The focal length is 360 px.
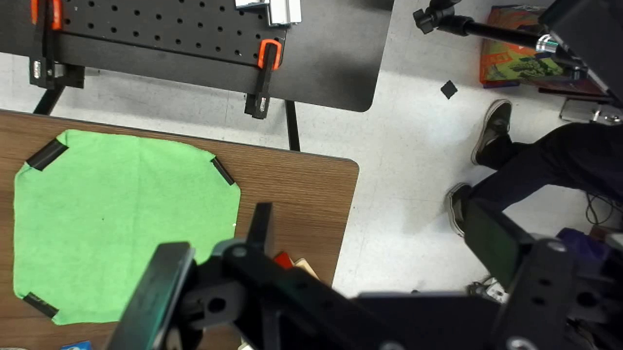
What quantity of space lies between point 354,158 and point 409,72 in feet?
1.167

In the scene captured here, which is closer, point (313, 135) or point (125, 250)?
point (125, 250)

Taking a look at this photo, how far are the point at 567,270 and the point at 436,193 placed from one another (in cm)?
137.6

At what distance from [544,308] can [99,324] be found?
632 mm

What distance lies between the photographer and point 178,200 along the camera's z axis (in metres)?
0.530

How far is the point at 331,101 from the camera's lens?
532 millimetres

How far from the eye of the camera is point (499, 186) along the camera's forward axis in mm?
1207

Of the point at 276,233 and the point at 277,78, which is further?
the point at 276,233

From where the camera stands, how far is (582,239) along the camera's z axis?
62.34 inches

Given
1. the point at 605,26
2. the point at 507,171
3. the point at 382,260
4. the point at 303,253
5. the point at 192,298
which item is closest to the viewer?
the point at 192,298

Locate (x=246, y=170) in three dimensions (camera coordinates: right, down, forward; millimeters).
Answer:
(-99, -7, 541)

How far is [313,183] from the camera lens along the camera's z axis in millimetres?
569

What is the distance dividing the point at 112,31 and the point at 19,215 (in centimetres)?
27.8

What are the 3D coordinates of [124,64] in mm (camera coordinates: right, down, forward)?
(-238, -143, 457)

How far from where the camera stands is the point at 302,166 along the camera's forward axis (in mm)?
558

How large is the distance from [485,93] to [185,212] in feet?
3.984

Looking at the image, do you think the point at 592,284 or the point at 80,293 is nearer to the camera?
the point at 592,284

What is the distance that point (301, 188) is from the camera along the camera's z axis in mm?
568

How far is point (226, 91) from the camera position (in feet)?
3.742

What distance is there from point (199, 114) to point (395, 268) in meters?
0.969

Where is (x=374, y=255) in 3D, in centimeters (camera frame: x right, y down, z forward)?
(25.0, 32.1, 142.6)

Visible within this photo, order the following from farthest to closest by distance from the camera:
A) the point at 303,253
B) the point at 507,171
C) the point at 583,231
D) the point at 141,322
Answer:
the point at 583,231
the point at 507,171
the point at 303,253
the point at 141,322

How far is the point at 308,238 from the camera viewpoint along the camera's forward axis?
595 millimetres
